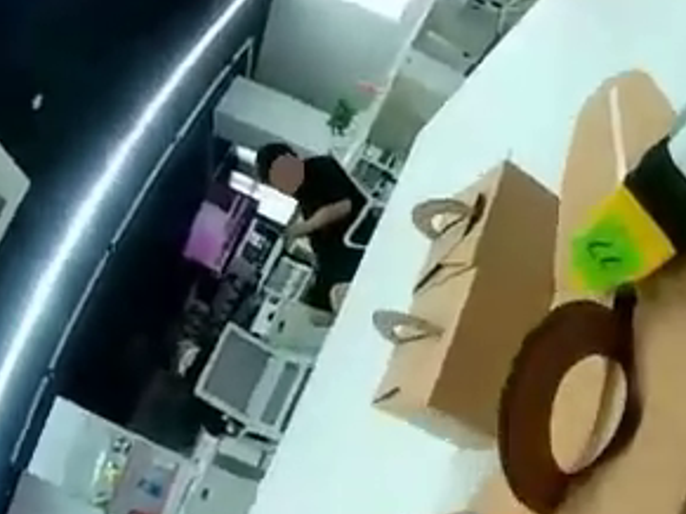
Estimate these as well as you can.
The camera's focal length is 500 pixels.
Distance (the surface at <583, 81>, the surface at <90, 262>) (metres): 4.97
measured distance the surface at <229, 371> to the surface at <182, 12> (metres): 2.95
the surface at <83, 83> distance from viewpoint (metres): 2.77
